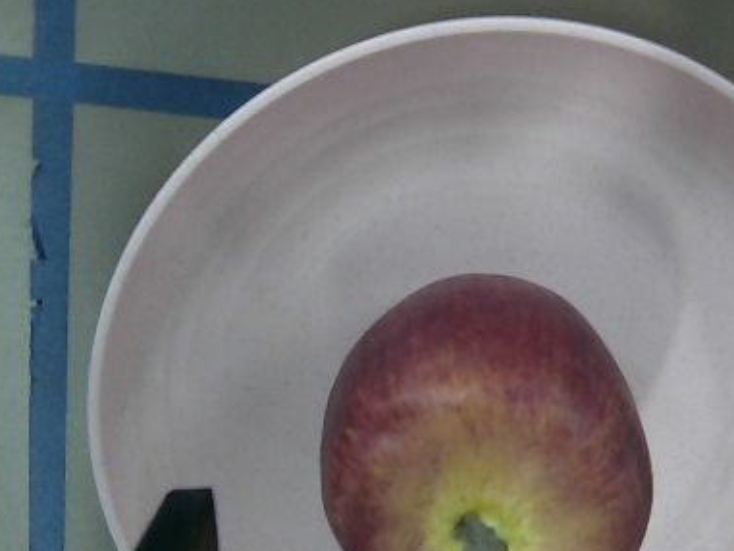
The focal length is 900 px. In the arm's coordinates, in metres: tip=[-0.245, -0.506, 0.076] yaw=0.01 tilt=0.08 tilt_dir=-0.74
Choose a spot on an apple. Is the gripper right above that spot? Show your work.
Apple: pixel (488, 472)
Going straight down, the gripper lands at: (477, 475)
Offset right in the image ≈ 0.002 m
Offset up in the image ≈ 0.001 m
Image right, in the arm's axes = (cos(yaw), sin(yaw)) = (cos(0.01), sin(0.01)) = (1.000, 0.010)
Image up, in the arm's axes = (-sin(yaw), cos(yaw)) = (-0.010, 1.000)
Move = offset right × image right + offset up × image up = 0.002 × (1.000, 0.010) + 0.001 × (-0.010, 1.000) = (0.002, 0.001) m
New position = tip + move = (-0.245, -0.506) + (0.002, 0.001) = (-0.243, -0.505) m
Distance to move = √(0.002² + 0.001²) = 0.002 m
Lined up (within 0.02 m)? 0.002 < 0.02, so yes
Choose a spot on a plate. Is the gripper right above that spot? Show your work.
Plate: pixel (573, 158)
Going straight down, the gripper lands at: (477, 475)
Offset right in the image ≈ 0.030 m
Offset up in the image ≈ 0.054 m
Image right, in the arm's axes = (cos(yaw), sin(yaw)) = (cos(0.01), sin(0.01)) = (1.000, 0.010)
Image up, in the arm's axes = (-sin(yaw), cos(yaw)) = (-0.010, 1.000)
Move = offset right × image right + offset up × image up = 0.030 × (1.000, 0.010) + 0.054 × (-0.010, 1.000) = (0.029, 0.054) m
New position = tip + move = (-0.245, -0.506) + (0.029, 0.054) = (-0.216, -0.452) m
Distance to move = √(0.029² + 0.054²) = 0.061 m
Lined up (within 0.02 m)? 0.061 ≥ 0.02, so no
